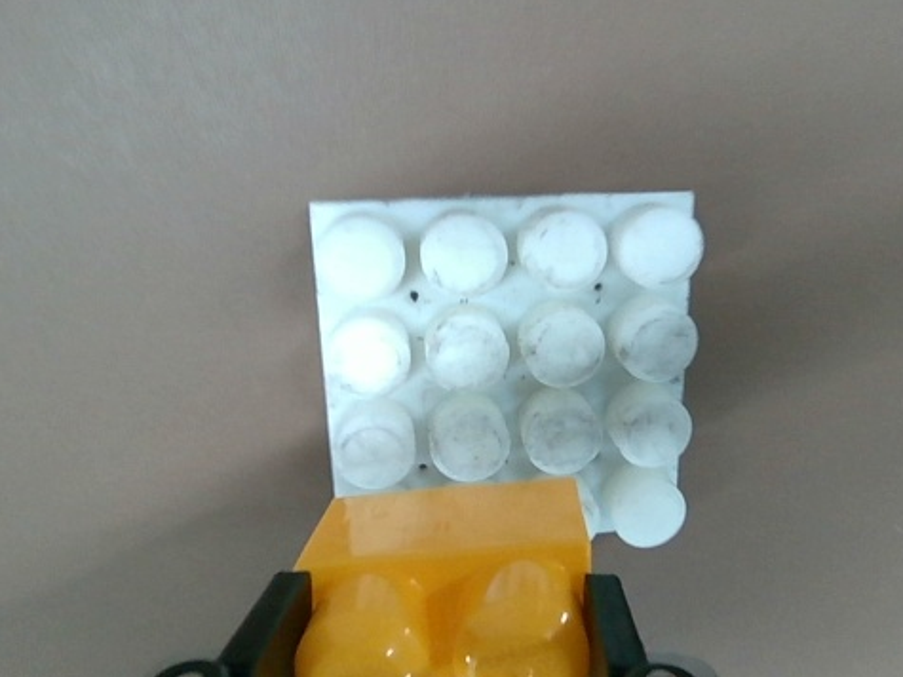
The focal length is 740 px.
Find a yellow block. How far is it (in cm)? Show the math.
Position in the image: (441, 584)
Edges: (313, 617), (581, 597)
Size in the image = √((581 − 313)² + (617 − 597)²) = 269 px
True size ≈ 5.2 cm
Depth = focal length × true size ÷ size in the image = 740 × 5.2 ÷ 269 = 14.3 cm
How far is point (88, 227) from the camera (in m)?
0.232
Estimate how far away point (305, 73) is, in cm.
22.8
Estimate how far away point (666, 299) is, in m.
0.253
